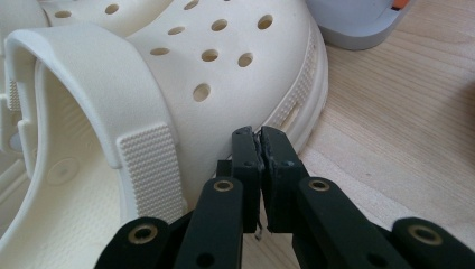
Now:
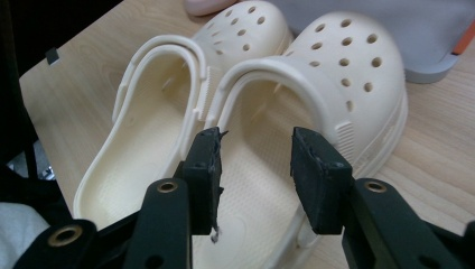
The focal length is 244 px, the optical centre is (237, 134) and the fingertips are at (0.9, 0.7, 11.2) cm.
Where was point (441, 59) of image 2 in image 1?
[380, 16]
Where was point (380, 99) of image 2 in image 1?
[260, 76]
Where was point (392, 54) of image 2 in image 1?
[290, 8]
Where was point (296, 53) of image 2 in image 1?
[164, 15]
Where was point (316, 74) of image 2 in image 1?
[100, 57]
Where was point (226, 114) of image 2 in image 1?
[43, 119]
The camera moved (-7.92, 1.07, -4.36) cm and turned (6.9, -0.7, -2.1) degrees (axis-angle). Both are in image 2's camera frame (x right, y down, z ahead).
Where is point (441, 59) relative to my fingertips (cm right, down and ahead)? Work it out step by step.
Same point in image 1: (380, 16)
Lens distortion: small
With the camera's turn undone = (380, 16) rotated by (-6.9, 0.7, 2.1) degrees = (381, 55)
Disparity in x = 381 - 441 = -60 px
Pixels from centre = 381 - 237 = 144 px
Depth = (focal length * move right - pixels from centre * move ahead) / disparity = (244 * (-7.92) - 144 * (-4.36)) / (-60) = (-1932.48 - (-627.84)) / (-60) = -1304.64 / (-60) = 21.7 cm
Right of the camera ~ 18.4 cm
Down from the camera ~ -6.7 cm
Offset = (right, down, depth) - fingertips = (18.4, -6.7, 21.7) - (0.9, 0.7, 11.2) = (17.5, -7.4, 10.5) cm
Between the fingers? no
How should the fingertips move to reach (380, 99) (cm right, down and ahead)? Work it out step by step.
Same point in image 1: (260, 76)
Lens distortion: small
With the camera's turn undone = (260, 76) rotated by (-6.9, 0.7, 2.1) degrees = (264, 107)
Disparity in x = 264 - 380 = -116 px
Pixels from centre = 264 - 237 = 27 px
Depth = (focal length * move right - pixels from centre * move ahead) / disparity = (244 * (-7.92) - 27 * (-4.36)) / (-116) = (-1932.48 - (-117.72)) / (-116) = -1814.76 / (-116) = 15.6 cm
Right of the camera = (x - centre x) * depth / focal length = (380 - 237) * 15.6 / 244 = 9.1 cm
Down from the camera = (y - centre y) * depth / focal length = (99 - 134) * 15.6 / 244 = -2.2 cm
Offset = (right, down, depth) - fingertips = (9.1, -2.2, 15.6) - (0.9, 0.7, 11.2) = (8.2, -2.9, 4.4) cm
Between the fingers? no
